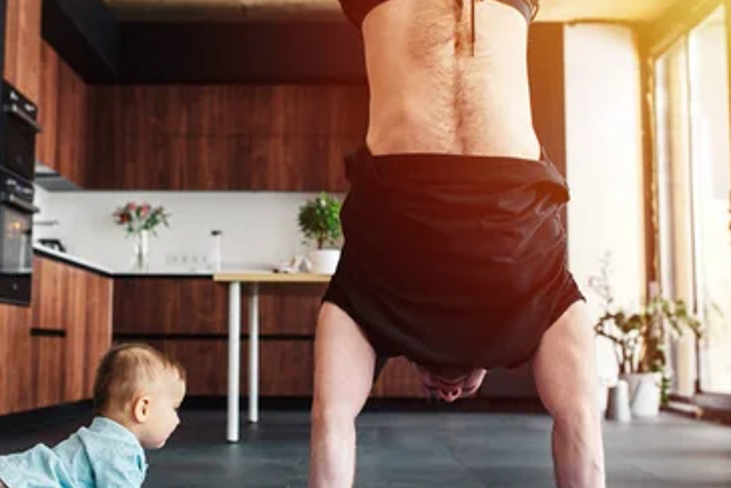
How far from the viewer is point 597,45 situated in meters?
8.15

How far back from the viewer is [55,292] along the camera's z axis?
5.89 metres

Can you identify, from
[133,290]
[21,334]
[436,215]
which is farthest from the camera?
[133,290]

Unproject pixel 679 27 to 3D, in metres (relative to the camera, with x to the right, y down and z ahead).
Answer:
(2.23, -1.54, 7.41)

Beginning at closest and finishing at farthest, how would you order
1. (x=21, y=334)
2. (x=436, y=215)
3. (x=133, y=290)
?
(x=436, y=215), (x=21, y=334), (x=133, y=290)

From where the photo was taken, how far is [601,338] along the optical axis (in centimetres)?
797

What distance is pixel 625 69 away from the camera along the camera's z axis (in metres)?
8.15

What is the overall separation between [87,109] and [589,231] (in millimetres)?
3992

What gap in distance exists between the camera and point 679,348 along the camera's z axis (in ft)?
24.9

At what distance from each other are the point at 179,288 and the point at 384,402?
5.77 ft

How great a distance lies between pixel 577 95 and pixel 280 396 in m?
3.25

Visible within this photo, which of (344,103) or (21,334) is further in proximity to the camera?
(344,103)

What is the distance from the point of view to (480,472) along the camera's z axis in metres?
3.87

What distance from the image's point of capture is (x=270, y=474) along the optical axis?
364 cm

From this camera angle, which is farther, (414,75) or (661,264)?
(661,264)

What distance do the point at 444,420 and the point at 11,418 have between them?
2.77 meters

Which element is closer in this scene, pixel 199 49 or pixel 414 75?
pixel 414 75

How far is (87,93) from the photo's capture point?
25.9 ft

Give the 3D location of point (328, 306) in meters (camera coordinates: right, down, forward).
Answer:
(-0.07, 0.11, 1.88)

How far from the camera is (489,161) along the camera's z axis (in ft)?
5.78

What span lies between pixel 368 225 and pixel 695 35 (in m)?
6.23

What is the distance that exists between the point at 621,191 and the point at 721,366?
5.31ft

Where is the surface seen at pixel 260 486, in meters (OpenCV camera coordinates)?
(-0.34, 0.78, 3.32)
